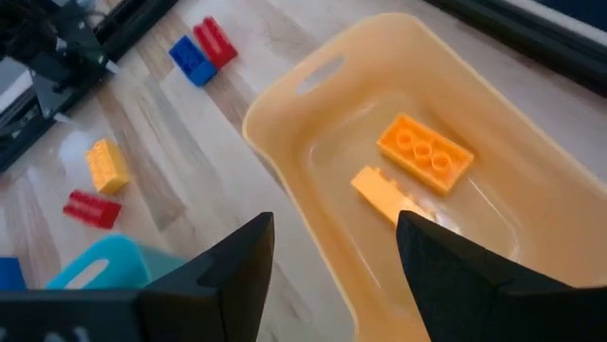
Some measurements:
The gripper needs to line up with the orange bin at 524,204; what side-to-side move does that take?
(A) 13 cm to the right
(B) 13 cm to the left
Answer: A
Sideways, where's the teal bin at 129,270 compared to the fingertips?
(A) 17 cm to the right
(B) 17 cm to the left
Answer: B
Please find the distance between the red block at 215,44 and the gripper's fingertips.
(A) 16 cm
(B) 32 cm
(C) 8 cm
Answer: B
I need to know whether the blue block at 199,69 is less than 51 cm from the hand's fingertips.
(A) No
(B) Yes
Answer: B
How far ahead along the tool axis is the orange bin at 524,204 from the TCP?
(A) 12 cm
(B) 6 cm
(C) 8 cm
(D) 4 cm
Answer: C
